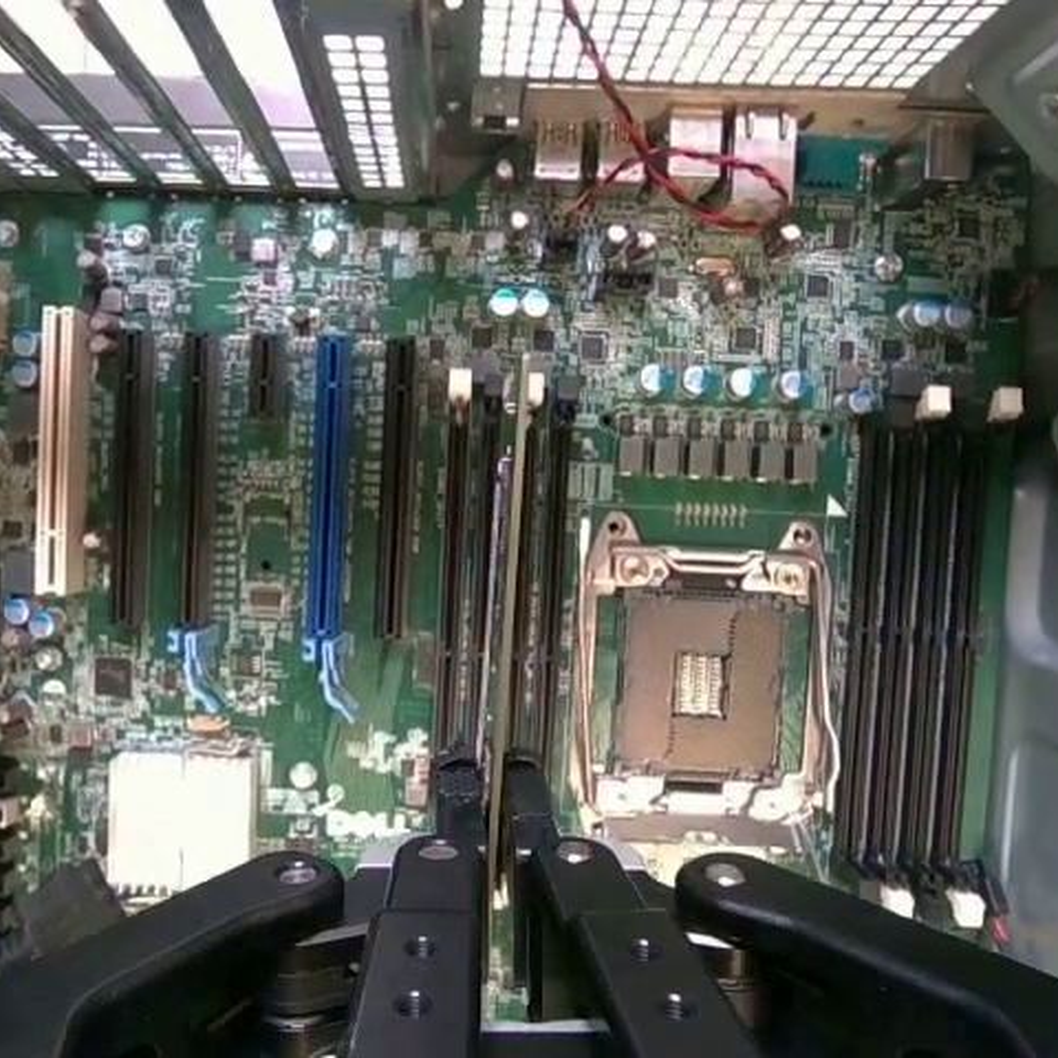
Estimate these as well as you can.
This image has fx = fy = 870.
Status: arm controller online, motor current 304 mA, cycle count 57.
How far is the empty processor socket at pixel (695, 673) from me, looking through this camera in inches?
10.4
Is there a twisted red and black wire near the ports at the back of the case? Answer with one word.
Yes
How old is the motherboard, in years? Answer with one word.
Unknown
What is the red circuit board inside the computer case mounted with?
The circuit board is green, not red.
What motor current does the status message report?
304 mA
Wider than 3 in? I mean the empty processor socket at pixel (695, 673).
no
